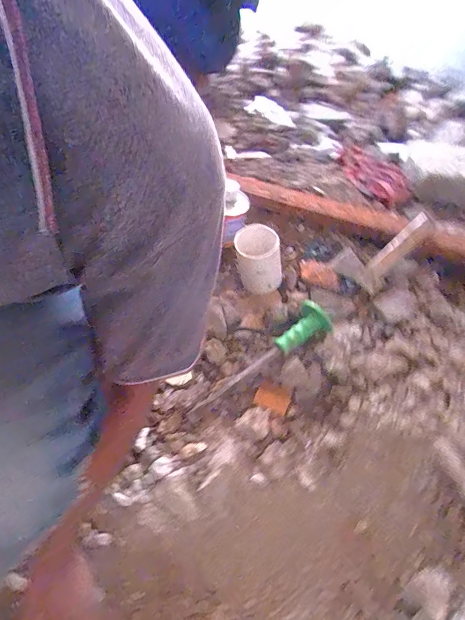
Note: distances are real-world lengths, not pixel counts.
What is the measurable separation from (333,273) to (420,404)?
28.0 cm

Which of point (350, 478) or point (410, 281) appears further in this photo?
point (410, 281)

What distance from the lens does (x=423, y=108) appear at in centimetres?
150.7

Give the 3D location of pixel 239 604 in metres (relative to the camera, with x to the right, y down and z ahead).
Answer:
(0.010, 0.417, 0.504)

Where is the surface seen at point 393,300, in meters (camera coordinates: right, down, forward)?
(0.303, -0.018, 0.668)

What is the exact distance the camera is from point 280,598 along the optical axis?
0.506 m

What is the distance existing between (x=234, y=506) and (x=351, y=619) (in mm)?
218

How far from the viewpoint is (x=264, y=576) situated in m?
0.515

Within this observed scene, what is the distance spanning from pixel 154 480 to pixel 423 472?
1.273 feet

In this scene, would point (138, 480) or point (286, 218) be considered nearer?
point (138, 480)

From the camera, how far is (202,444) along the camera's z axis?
543 mm

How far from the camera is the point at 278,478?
52.6 cm

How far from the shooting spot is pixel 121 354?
0.300m

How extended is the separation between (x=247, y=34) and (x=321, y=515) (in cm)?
188.7

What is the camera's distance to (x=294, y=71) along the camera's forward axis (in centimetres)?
159.1

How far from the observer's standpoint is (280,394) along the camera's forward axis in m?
0.588

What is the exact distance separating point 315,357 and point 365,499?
0.220 meters

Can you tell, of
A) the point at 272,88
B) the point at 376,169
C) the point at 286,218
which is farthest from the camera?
the point at 272,88

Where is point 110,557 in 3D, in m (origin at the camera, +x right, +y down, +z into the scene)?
(-0.168, 0.341, 0.490)

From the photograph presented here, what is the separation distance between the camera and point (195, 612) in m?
0.497

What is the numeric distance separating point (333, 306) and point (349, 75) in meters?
1.372

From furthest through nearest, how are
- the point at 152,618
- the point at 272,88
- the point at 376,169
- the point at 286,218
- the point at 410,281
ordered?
the point at 272,88, the point at 376,169, the point at 286,218, the point at 410,281, the point at 152,618
